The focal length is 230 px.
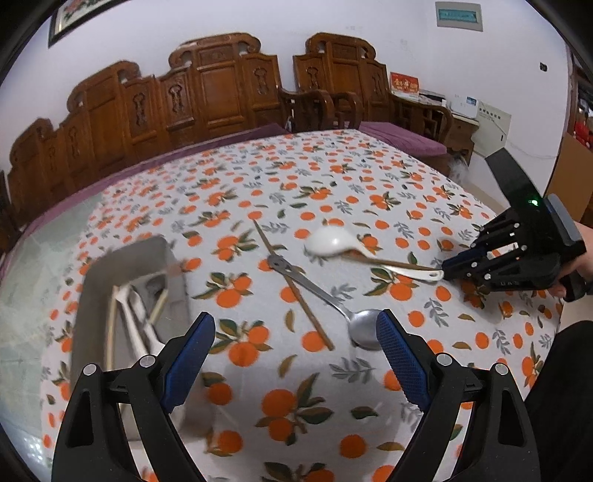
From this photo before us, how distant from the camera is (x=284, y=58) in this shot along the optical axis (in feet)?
3.286

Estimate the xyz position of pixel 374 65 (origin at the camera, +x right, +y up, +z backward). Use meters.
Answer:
(0.543, 1.299, -1.121)

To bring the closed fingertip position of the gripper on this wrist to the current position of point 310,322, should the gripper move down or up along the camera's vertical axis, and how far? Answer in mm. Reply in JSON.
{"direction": "down", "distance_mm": 31}

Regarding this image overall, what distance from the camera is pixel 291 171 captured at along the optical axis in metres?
0.440

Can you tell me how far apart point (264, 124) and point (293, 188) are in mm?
983

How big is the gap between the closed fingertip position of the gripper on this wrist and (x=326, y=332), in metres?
0.083

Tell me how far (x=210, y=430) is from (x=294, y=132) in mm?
1172

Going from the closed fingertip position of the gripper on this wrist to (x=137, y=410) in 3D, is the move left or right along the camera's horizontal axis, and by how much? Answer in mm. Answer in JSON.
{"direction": "left", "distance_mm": 48}

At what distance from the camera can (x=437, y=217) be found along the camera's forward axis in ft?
1.063

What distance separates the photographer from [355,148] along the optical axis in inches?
21.77

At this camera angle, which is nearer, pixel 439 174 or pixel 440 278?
pixel 440 278

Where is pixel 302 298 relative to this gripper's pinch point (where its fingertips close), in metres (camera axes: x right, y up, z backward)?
(0.007, -0.012, -0.096)

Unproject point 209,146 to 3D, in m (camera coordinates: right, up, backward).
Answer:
(-0.422, 0.515, -0.970)

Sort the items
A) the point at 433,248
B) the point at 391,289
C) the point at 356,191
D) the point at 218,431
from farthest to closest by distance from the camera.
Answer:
the point at 356,191
the point at 433,248
the point at 391,289
the point at 218,431

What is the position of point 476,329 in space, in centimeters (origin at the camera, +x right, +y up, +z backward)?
(19.8, -8.4, -18.1)

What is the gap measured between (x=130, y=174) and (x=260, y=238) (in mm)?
1017

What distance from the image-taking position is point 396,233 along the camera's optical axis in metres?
0.297

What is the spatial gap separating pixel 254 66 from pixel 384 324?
55.24 inches

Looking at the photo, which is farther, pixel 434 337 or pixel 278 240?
pixel 278 240

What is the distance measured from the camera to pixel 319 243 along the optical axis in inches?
10.68

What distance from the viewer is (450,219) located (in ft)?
1.058

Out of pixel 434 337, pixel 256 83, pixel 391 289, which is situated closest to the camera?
pixel 434 337

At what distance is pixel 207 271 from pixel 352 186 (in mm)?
285

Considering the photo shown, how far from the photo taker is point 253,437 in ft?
0.429

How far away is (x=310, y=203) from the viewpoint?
1.154ft

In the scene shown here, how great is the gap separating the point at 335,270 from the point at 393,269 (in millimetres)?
70

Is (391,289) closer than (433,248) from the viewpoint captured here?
Yes
